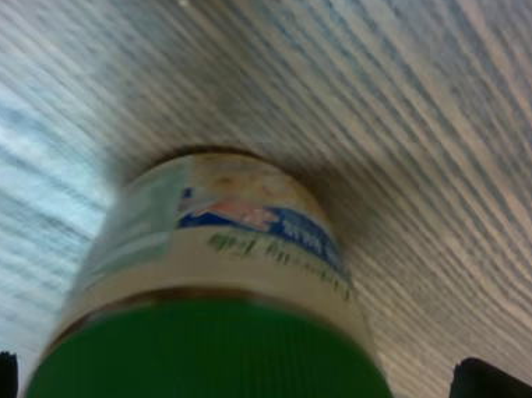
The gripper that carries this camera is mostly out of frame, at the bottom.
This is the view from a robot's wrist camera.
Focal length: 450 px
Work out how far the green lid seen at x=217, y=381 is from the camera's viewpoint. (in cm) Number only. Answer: 6.3
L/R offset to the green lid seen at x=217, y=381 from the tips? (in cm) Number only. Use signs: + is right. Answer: -0.2
